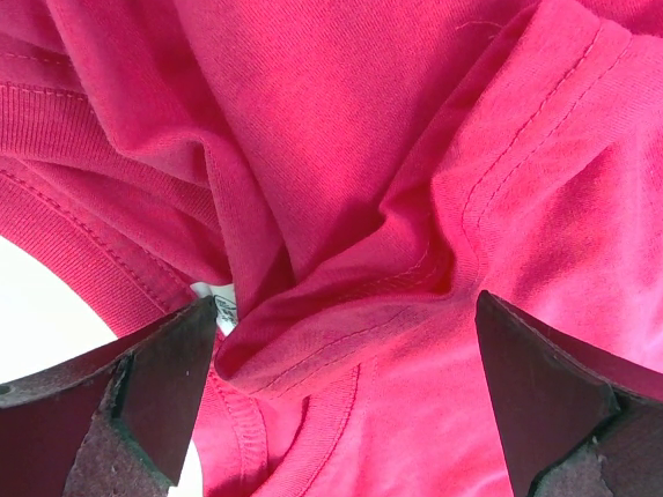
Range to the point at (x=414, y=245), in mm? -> about 120 millimetres
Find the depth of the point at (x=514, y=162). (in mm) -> about 112 millimetres
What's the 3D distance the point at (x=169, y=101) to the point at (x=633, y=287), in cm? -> about 15 centimetres
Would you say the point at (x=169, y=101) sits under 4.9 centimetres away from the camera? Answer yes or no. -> no
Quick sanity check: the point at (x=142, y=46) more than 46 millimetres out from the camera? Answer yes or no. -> yes
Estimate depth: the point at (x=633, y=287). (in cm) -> about 14 centimetres
